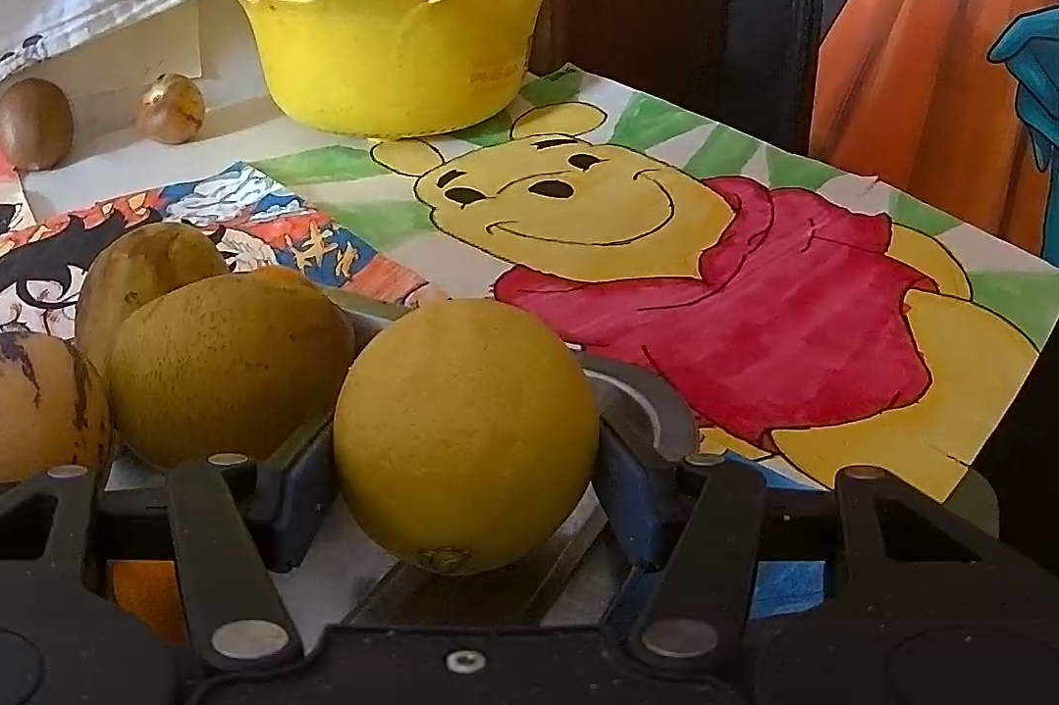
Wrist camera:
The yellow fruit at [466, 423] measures 0.05 meters across.
